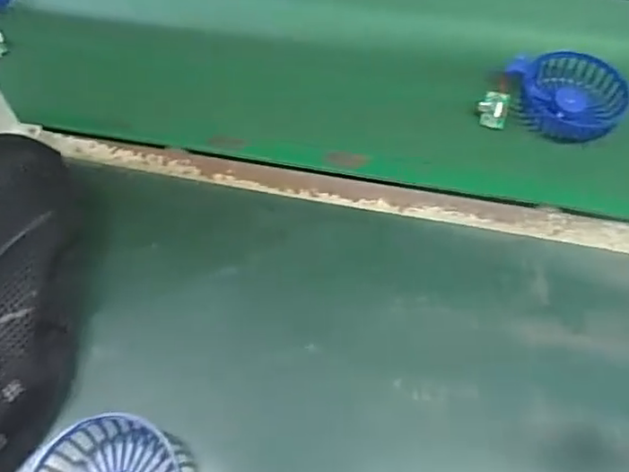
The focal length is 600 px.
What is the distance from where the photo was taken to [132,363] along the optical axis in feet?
1.438

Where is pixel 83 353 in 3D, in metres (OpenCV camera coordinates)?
(-0.160, 0.078, 0.433)

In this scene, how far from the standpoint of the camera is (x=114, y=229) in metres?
0.462

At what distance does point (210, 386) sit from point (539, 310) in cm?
23.9

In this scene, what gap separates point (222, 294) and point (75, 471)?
0.144m

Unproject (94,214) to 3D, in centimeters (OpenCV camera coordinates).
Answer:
(-16.6, -1.9, 45.8)

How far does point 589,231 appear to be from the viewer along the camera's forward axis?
1.548ft

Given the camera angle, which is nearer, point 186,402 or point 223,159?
point 186,402

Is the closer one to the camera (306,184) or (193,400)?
(193,400)

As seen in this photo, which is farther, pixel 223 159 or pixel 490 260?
pixel 223 159

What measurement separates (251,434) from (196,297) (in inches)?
4.09

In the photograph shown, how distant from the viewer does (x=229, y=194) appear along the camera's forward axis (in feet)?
1.623

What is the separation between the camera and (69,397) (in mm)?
423

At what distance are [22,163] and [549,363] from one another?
0.400 metres

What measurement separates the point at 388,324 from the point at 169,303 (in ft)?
0.534

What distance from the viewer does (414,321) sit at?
453 millimetres

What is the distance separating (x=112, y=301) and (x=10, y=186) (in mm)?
109

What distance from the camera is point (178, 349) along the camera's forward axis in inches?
17.53

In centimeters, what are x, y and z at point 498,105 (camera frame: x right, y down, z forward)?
(15.9, -11.4, 50.9)

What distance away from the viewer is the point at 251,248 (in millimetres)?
478

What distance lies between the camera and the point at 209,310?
460 mm
